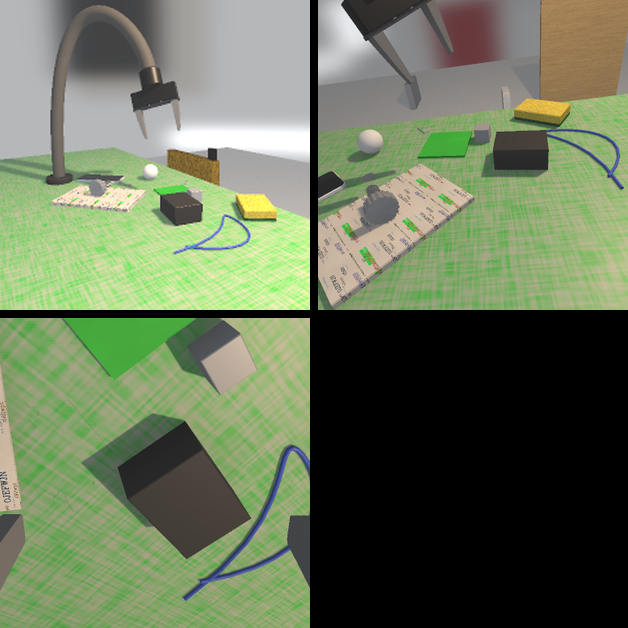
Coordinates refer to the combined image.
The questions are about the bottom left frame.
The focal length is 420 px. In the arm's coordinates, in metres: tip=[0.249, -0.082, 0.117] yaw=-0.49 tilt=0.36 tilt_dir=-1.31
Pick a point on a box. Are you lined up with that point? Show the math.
Box: pixel (182, 491)
Where the gripper would land: (92, 348)
Error right in the image ≈ 0.055 m
Error up in the image ≈ -0.101 m
Image right, in the arm's axes = (cos(yaw), sin(yaw)) = (cos(-0.49), sin(-0.49)) = (0.882, -0.471)
Image up, in the arm's axes = (-sin(yaw), cos(yaw)) = (0.471, 0.882)
Move = error right × image right + error up × image up = 0.055 × (0.882, -0.471) + (-0.101) × (0.471, 0.882) = (0.001, -0.115) m
New position = tip + move = (0.249, -0.082) + (0.001, -0.115) = (0.250, -0.197) m
Length of the move = √(0.001² + (-0.115)²) = 0.115 m
Lined up (within 0.02 m)? 0.115 ≥ 0.02, so no
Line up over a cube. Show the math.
Cube: pixel (223, 357)
Where the gripper would land: (92, 348)
Error right in the image ≈ 0.083 m
Error up in the image ≈ -0.002 m
Image right, in the arm's axes = (cos(yaw), sin(yaw)) = (cos(-0.49), sin(-0.49)) = (0.882, -0.471)
Image up, in the arm's axes = (-sin(yaw), cos(yaw)) = (0.471, 0.882)
Move = error right × image right + error up × image up = 0.083 × (0.882, -0.471) + (-0.002) × (0.471, 0.882) = (0.072, -0.041) m
New position = tip + move = (0.249, -0.082) + (0.072, -0.041) = (0.321, -0.123) m
Length of the move = √(0.072² + (-0.041)²) = 0.083 m
Lined up already (within 0.02 m)? 0.083 ≥ 0.02, so no
